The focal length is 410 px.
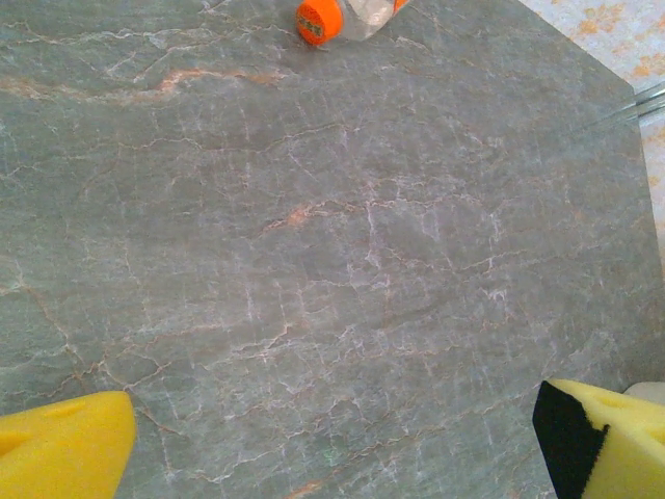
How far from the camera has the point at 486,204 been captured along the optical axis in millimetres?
384

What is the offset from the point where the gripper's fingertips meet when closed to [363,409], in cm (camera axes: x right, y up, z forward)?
(2.3, -7.2, 18.0)

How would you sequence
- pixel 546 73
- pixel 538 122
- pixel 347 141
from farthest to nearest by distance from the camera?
pixel 546 73 → pixel 538 122 → pixel 347 141

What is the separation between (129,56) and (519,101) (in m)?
0.394

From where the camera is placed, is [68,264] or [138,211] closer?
[68,264]

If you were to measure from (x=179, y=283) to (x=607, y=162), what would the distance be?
22.11 inches

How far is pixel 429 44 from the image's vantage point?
0.386 m

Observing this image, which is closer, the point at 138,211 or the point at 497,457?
the point at 138,211

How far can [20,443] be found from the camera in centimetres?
7.0

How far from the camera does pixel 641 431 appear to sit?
0.214 feet

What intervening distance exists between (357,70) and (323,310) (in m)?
0.197

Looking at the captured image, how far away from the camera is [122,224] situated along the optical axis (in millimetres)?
219

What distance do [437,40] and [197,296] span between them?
0.335 meters

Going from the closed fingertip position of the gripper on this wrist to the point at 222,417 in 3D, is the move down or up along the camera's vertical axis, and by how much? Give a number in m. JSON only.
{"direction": "down", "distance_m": 0.058}

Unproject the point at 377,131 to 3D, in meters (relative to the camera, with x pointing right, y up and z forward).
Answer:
(0.041, 0.096, 0.329)

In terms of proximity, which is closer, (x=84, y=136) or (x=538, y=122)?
(x=84, y=136)

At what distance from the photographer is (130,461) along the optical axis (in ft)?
0.657

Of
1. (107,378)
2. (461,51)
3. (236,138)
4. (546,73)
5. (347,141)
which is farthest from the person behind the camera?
(546,73)

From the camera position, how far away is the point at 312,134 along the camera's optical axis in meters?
0.295

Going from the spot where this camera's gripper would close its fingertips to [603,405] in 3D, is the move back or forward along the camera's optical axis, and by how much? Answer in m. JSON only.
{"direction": "back", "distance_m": 0.019}

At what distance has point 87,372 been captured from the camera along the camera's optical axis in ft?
0.651

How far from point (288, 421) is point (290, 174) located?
15.9cm

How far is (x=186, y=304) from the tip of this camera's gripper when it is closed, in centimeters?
15.7

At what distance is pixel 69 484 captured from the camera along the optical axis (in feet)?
0.244

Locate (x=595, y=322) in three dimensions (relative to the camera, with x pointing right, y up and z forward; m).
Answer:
(0.294, -0.079, 0.444)

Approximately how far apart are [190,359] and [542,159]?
1.381 ft

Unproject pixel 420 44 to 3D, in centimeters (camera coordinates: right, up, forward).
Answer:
(8.7, 19.2, 37.9)
